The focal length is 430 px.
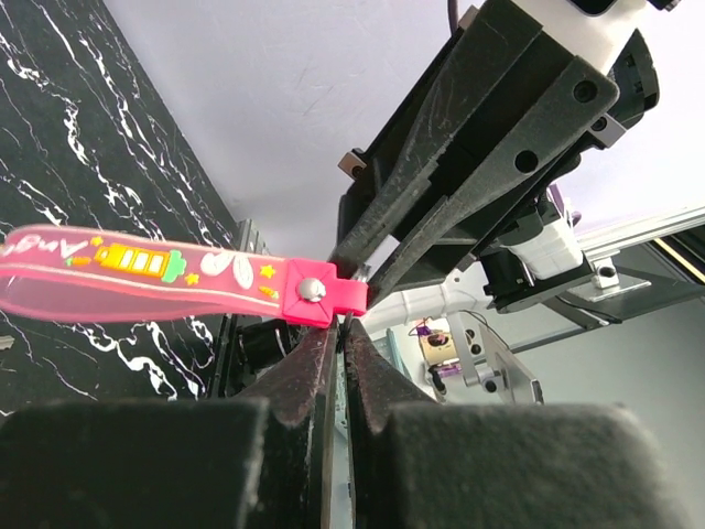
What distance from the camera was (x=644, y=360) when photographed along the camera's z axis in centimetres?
280.2

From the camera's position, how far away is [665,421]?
252.3 cm

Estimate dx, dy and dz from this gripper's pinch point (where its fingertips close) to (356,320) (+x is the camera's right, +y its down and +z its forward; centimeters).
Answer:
(0.5, -0.3, -1.9)

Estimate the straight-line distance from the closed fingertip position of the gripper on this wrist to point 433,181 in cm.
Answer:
7.8

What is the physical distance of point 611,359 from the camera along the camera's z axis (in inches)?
111.80

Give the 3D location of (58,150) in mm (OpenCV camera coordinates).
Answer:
(-247, -101, 369)

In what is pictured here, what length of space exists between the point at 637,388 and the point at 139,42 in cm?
317.1

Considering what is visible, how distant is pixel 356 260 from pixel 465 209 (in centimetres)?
4.2

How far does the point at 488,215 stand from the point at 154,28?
609 mm

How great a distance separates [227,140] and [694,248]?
10.680ft

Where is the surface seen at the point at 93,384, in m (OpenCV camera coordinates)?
(-0.190, 0.088, 0.323)

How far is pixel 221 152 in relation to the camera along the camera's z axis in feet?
2.307

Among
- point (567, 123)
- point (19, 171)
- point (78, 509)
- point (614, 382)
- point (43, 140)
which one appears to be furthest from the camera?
point (614, 382)

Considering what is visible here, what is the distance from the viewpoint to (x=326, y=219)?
0.818 m

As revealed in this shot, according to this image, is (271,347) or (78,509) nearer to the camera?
(78,509)

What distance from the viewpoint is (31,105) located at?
35.4cm

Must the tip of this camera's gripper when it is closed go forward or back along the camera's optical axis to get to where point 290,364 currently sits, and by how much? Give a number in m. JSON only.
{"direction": "back", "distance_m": 0.053}

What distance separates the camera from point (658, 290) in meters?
0.823

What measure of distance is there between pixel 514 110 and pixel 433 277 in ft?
0.239

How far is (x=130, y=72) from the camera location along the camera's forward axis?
0.542 metres

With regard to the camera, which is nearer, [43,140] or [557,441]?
[557,441]

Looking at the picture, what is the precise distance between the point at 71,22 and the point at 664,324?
11.876 ft

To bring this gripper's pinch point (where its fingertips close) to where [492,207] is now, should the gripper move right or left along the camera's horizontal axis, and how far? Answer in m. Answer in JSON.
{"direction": "right", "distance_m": 0.060}

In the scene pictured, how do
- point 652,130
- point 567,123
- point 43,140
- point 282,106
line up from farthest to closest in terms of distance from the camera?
1. point 652,130
2. point 282,106
3. point 43,140
4. point 567,123

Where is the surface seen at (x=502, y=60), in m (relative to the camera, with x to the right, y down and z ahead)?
(0.057, -0.075, 0.155)

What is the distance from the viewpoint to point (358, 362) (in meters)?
0.097

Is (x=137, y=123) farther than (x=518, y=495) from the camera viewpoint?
Yes
